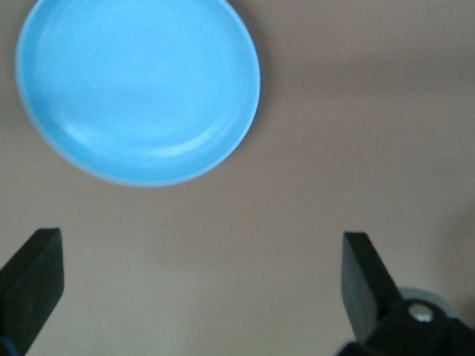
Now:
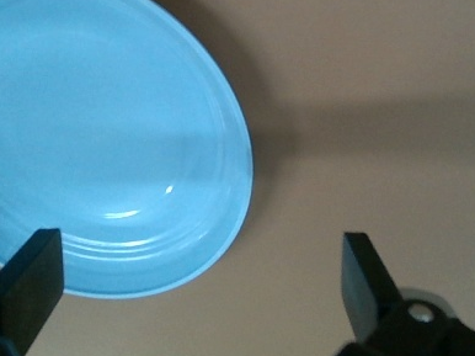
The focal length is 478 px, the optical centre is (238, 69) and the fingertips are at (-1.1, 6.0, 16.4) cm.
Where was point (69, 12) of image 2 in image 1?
out of view
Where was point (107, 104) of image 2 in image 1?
[165, 56]
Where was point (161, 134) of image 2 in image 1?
[198, 78]
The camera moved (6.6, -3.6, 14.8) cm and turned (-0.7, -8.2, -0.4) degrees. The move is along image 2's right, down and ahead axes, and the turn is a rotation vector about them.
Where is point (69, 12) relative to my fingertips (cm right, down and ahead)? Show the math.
Same point in image 1: out of view, so can't triangulate
Depth by eye ≈ 23.4 cm
Right of the camera = (x − centre x) × depth ÷ focal length = (69 − 238) × 23.4 ÷ 478 = -8.3 cm
Down from the camera = (y − centre y) × depth ÷ focal length = (12 − 69) × 23.4 ÷ 478 = -2.8 cm
From the fingertips = (right, down, depth) − fingertips = (-8.3, -2.8, 23.4) − (-1.1, 6.0, 16.4) = (-7.2, -8.8, 7.0) cm
Between the fingers? no
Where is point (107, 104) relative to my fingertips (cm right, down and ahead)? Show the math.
Same point in image 1: (165, 56)
Lens distortion: small
Corrected for the turn = (165, 56) rotated by (0.7, 8.2, 0.4) degrees = (234, 50)
Disparity in x = 234 − 107 = 127 px
Pixels from centre = 234 − 238 = -4 px
Depth = (focal length × move right − pixels from centre × move ahead) ÷ disparity = (478 × 6.6 − (-4) × 14.8) ÷ 127 = (3154.8 − (-59.2)) ÷ 127 = 3214 ÷ 127 = 25.3 cm
Right of the camera = (x − centre x) × depth ÷ focal length = (107 − 238) × 25.3 ÷ 478 = -6.9 cm
Down from the camera = (y − centre y) × depth ÷ focal length = (104 − 69) × 25.3 ÷ 478 = 1.9 cm
From the fingertips = (right, down, depth) − fingertips = (-6.9, 1.9, 25.3) − (-1.1, 6.0, 16.4) = (-5.8, -4.1, 8.9) cm
Between the fingers? no
